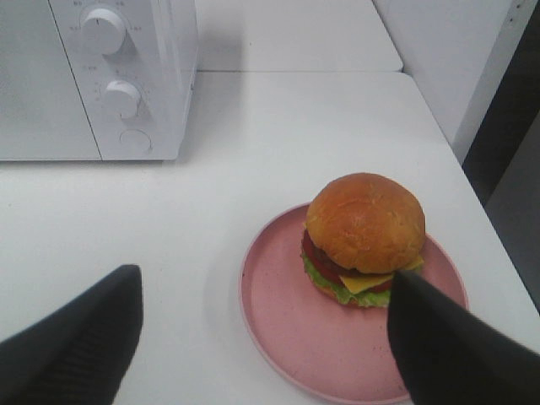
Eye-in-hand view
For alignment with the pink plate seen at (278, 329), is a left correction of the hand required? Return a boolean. false
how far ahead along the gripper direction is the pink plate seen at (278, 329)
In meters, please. 0.205 m
